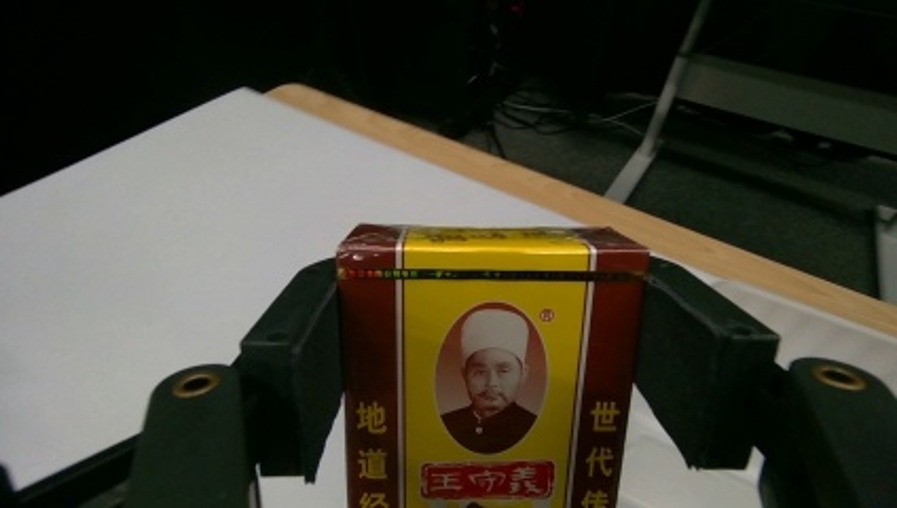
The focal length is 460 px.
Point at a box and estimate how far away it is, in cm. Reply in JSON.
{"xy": [489, 312], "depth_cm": 8.6}
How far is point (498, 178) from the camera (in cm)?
47.3
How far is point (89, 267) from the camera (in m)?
0.343
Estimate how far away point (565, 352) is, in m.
0.088
